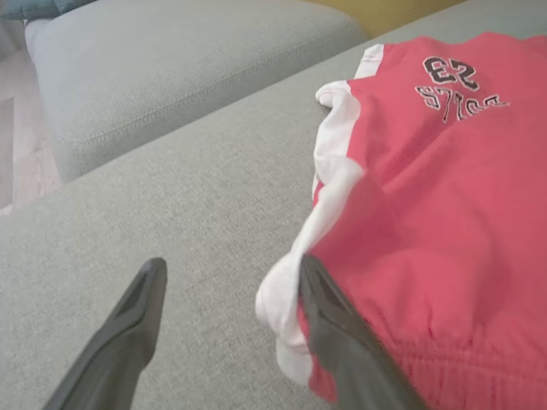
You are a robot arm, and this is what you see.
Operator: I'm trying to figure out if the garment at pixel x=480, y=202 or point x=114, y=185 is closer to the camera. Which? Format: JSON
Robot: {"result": "garment at pixel x=480, y=202"}
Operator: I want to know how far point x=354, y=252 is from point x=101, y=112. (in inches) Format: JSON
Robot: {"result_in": 18.7}
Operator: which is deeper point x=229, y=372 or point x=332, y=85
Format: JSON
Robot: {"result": "point x=332, y=85"}
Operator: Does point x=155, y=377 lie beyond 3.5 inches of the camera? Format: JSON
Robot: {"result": true}
